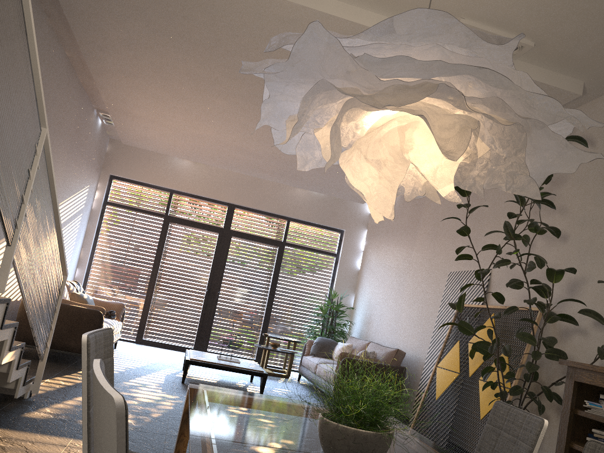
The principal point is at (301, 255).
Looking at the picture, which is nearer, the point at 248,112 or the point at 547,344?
the point at 547,344

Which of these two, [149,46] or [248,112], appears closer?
[149,46]

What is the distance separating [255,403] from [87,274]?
8.08 metres

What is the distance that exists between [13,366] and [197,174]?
651 cm

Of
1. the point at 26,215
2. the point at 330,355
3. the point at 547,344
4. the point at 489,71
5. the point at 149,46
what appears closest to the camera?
the point at 489,71

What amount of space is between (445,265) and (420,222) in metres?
1.27

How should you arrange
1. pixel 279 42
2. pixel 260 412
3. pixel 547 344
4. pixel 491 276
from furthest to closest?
pixel 491 276
pixel 547 344
pixel 260 412
pixel 279 42

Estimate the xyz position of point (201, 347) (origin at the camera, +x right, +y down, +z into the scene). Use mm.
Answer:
(-1870, 1720, 9712)

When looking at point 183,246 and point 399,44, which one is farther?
point 183,246

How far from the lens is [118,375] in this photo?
19.9ft

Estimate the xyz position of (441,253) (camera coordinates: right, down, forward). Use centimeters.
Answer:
(189, -2, 706)

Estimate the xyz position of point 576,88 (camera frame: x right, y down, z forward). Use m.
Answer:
(2.35, -1.43, 4.48)

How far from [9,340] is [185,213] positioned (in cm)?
654

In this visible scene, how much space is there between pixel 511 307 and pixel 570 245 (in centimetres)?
87

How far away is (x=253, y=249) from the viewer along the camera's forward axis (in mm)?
10120

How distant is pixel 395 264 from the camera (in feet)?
28.2

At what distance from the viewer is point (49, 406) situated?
13.7ft

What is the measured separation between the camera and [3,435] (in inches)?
129

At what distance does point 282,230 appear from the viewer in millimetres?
10262

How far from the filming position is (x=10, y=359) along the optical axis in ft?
11.9

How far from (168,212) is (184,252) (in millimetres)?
817

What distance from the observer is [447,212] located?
714cm

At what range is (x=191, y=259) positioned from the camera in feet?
32.3
